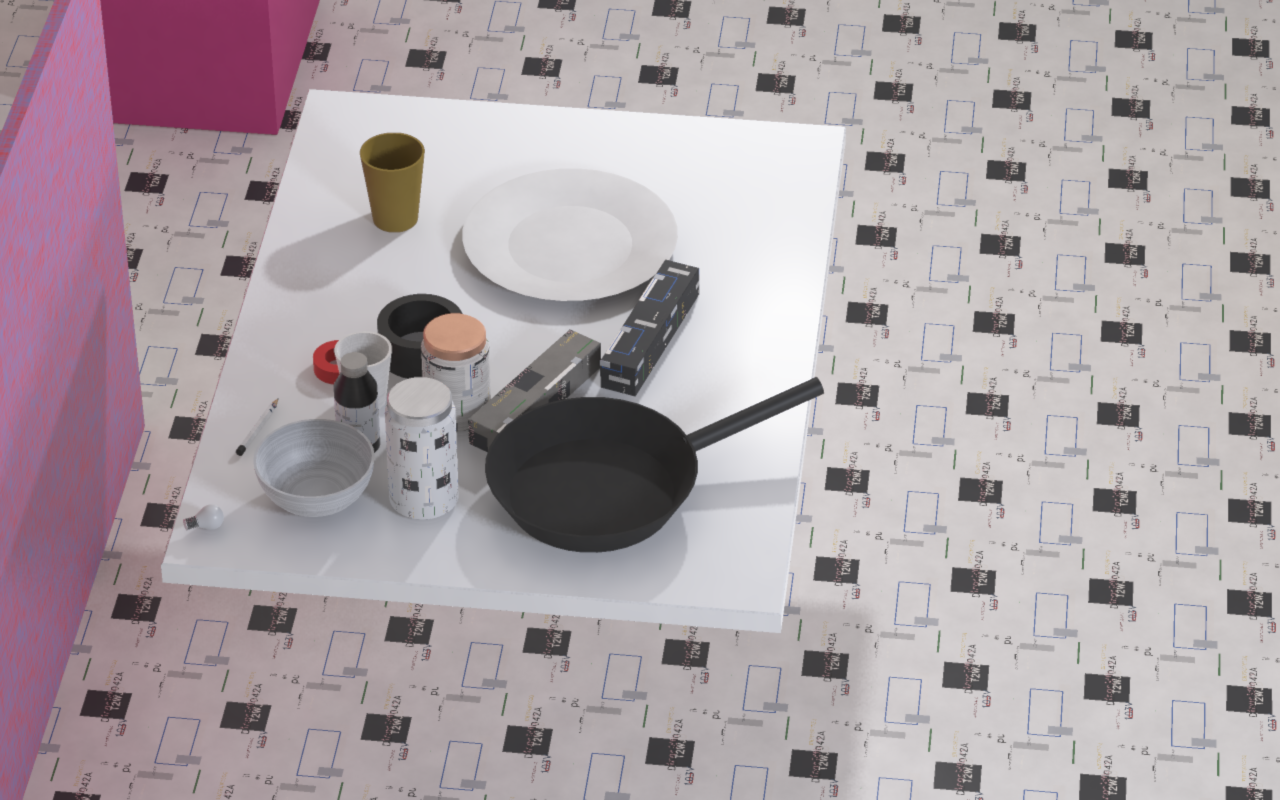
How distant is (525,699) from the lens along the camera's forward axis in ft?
16.768

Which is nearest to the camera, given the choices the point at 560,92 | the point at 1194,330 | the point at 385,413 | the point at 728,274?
the point at 385,413

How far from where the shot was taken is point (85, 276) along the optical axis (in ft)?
16.720

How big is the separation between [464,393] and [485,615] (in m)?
0.747

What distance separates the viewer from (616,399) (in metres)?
4.559

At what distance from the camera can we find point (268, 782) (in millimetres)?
4998

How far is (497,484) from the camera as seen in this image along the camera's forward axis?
176.10 inches

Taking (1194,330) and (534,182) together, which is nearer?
(534,182)

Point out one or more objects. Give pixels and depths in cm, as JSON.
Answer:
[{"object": "cup", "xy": [393, 179], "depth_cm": 480.3}, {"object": "jar", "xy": [458, 362], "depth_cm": 451.6}]

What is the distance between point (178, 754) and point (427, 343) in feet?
2.639

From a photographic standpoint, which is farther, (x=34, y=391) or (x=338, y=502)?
(x=34, y=391)

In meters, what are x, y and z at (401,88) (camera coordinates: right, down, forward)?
(-0.367, -0.480, 6.131)

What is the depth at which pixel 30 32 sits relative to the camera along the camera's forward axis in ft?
20.487

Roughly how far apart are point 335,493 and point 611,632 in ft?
2.856

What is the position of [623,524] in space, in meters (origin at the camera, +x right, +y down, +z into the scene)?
(-0.018, 0.139, 4.457)

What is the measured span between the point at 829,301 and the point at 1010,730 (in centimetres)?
89.3

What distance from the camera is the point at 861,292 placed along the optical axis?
18.859ft

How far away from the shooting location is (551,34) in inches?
245.71
